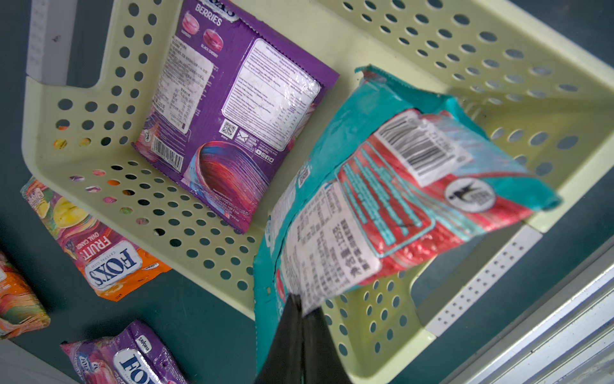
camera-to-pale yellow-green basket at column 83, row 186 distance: 161 millimeters
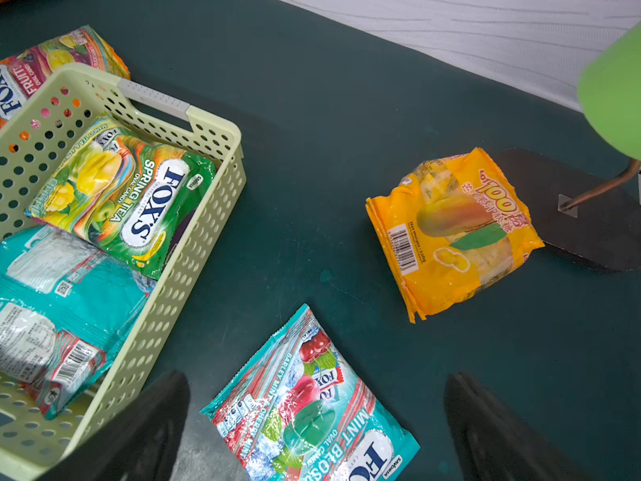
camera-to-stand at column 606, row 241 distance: 360 millimeters
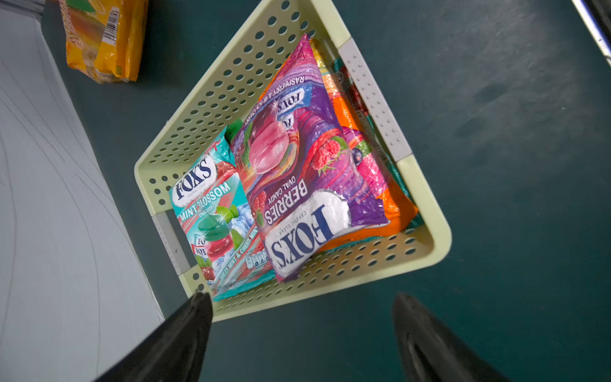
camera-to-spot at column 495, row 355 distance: 201 millimeters
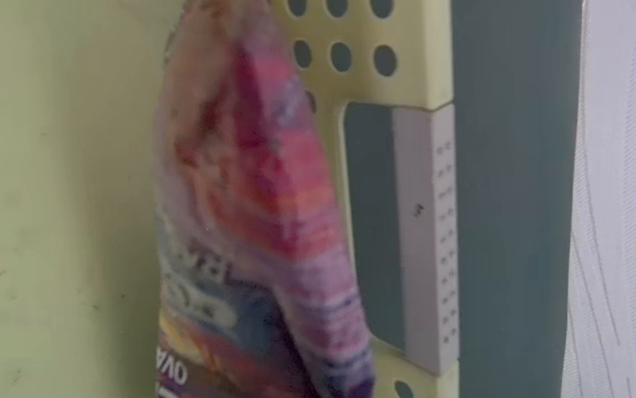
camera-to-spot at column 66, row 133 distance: 155 millimeters
